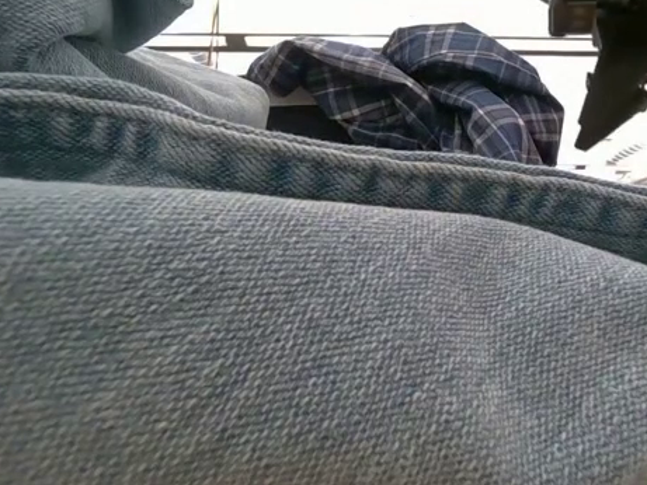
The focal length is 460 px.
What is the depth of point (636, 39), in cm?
33.0
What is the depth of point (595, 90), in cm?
34.4
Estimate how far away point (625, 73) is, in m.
0.34
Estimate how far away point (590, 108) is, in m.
0.35
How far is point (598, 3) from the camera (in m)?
0.37
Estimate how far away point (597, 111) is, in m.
0.34
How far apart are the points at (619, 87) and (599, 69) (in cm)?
2.0
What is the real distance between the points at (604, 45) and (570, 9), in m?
0.07
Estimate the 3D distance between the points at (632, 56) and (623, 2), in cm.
5.2
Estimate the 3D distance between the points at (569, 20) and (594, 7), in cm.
2.5
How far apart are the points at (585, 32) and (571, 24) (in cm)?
1.7
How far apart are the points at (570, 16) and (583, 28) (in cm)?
2.2
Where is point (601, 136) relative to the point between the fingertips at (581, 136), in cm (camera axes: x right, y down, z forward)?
2.5, -0.4, 1.8
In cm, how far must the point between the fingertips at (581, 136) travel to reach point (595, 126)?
3.4
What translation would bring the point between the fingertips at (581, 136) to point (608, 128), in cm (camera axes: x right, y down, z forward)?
3.1, -1.1, 1.8
